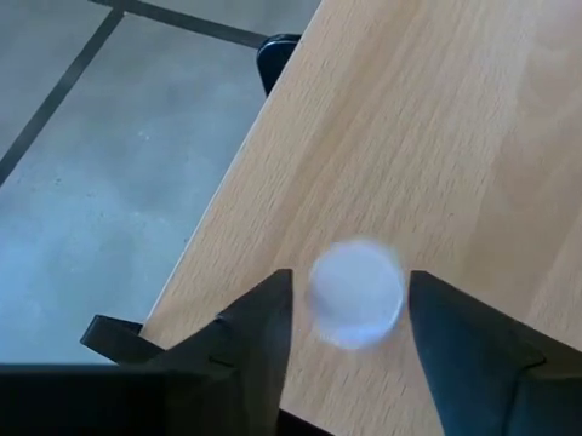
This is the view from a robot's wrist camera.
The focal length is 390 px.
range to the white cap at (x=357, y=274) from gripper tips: 1 cm
